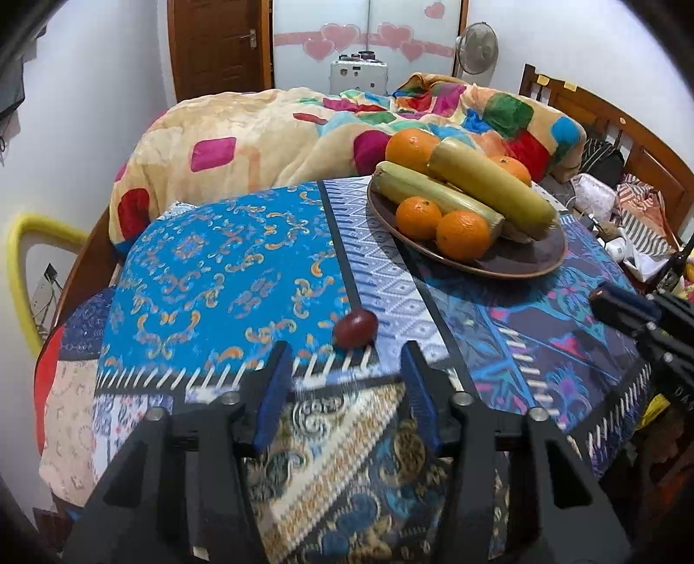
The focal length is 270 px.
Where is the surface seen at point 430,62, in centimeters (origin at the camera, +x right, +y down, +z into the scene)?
(64.4, -170.4, 150.2)

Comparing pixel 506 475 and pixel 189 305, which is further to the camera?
pixel 189 305

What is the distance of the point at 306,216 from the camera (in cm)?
23.5

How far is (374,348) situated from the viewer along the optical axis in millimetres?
145

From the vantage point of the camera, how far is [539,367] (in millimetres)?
129

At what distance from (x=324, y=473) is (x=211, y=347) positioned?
0.317ft

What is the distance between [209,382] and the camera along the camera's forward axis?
0.415ft

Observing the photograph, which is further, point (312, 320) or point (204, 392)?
point (312, 320)

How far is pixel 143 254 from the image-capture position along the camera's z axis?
20.3 cm

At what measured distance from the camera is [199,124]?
456mm

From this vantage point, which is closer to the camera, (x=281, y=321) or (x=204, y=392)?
(x=204, y=392)

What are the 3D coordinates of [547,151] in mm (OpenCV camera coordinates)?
(498, -321, 467)

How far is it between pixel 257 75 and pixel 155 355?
8.477 feet

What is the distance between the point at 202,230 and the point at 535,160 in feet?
2.324

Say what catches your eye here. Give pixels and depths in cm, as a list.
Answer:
- colourful blanket [269, 130]: 44.9 cm
- patchwork cloth [225, 269]: 18.8 cm
- brown plate [515, 265]: 17.5 cm

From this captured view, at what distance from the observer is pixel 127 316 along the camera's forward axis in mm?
152

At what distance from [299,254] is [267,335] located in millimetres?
71

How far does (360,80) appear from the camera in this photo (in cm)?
130.8
